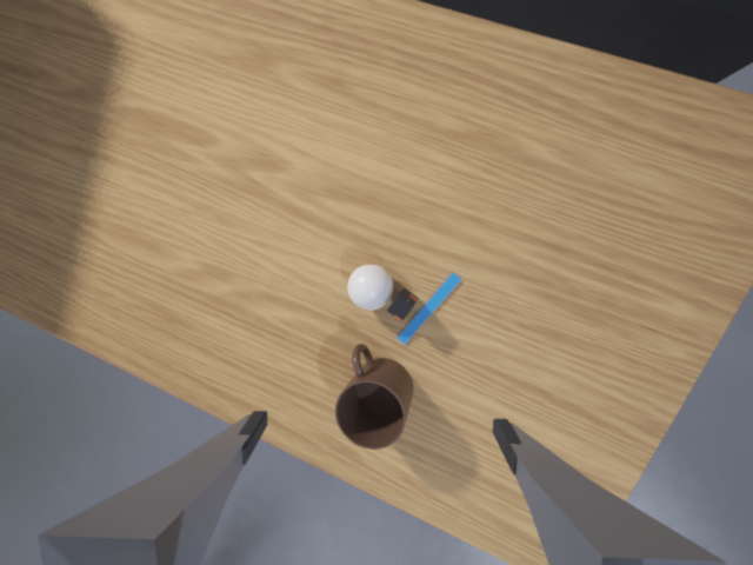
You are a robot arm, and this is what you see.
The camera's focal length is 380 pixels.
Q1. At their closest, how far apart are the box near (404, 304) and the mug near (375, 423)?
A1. 0.057 metres.

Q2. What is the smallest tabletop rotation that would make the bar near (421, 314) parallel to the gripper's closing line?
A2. 53°.

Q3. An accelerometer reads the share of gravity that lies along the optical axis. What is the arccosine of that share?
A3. 14°.

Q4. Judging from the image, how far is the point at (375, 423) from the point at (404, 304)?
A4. 0.171 metres.

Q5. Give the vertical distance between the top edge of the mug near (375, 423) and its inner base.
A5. 0.081 metres.

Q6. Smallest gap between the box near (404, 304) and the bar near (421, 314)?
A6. 0.010 metres.

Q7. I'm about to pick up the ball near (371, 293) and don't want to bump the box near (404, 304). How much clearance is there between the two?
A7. 0.006 metres.

